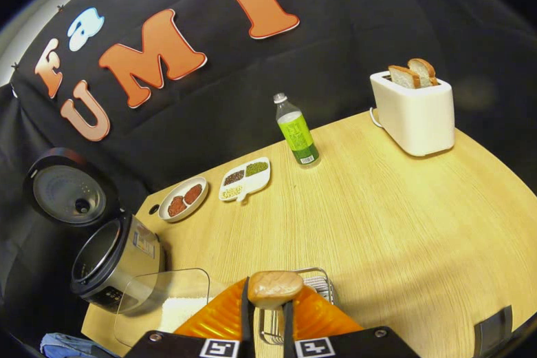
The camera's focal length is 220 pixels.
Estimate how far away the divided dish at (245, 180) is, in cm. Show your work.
Actual size ≈ 17.6 cm
Opposite edges: (218, 195), (270, 165)
Apparent size = √((270 − 218)² + (195 − 165)²) = 60 px
Distance = focal length × actual size ÷ apparent size = 220 × 17.6 ÷ 60 = 64.5 cm
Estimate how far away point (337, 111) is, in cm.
67.2
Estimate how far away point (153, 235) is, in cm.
47.3
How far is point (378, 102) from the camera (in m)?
0.448
